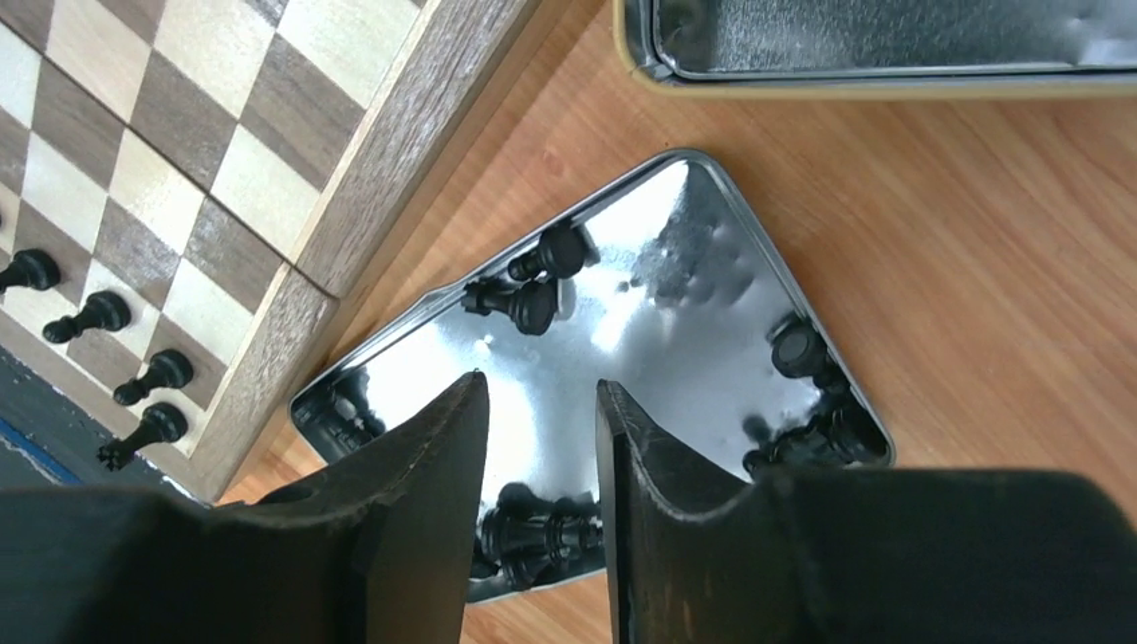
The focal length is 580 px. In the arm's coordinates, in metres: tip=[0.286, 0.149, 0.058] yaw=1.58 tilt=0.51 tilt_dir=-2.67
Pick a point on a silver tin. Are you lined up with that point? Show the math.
Silver tin: pixel (680, 298)
Where the gripper would land: (578, 321)
Offset right in the image ≈ 0.032 m
Offset up in the image ≈ 0.011 m
Image right, in the arm's axes = (cos(yaw), sin(yaw)) = (cos(1.58), sin(1.58)) = (-0.009, 1.000)
Image up, in the arm's axes = (-sin(yaw), cos(yaw)) = (-1.000, -0.009)
Move = offset right × image right + offset up × image up = 0.032 × (-0.009, 1.000) + 0.011 × (-1.000, -0.009) = (-0.011, 0.032) m
Target = tip + move = (0.286, 0.149) + (-0.011, 0.032) = (0.275, 0.181) m
Length of the move = √((-0.011)² + 0.032²) = 0.034 m
Lined up (within 0.02 m)? 0.034 ≥ 0.02, so no
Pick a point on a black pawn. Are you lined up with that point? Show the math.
Black pawn: pixel (168, 374)
Where the gripper would land: (578, 321)
Offset right in the image ≈ -0.148 m
Offset up in the image ≈ -0.025 m
Image right, in the arm's axes = (cos(yaw), sin(yaw)) = (cos(1.58), sin(1.58)) = (-0.009, 1.000)
Image up, in the arm's axes = (-sin(yaw), cos(yaw)) = (-1.000, -0.009)
Move = offset right × image right + offset up × image up = -0.148 × (-0.009, 1.000) + (-0.025) × (-1.000, -0.009) = (0.026, -0.148) m
Target = tip + move = (0.286, 0.149) + (0.026, -0.148) = (0.312, 0.001) m
Length of the move = √(0.026² + (-0.148)²) = 0.150 m
Lined up (within 0.02 m)? 0.150 ≥ 0.02, so no
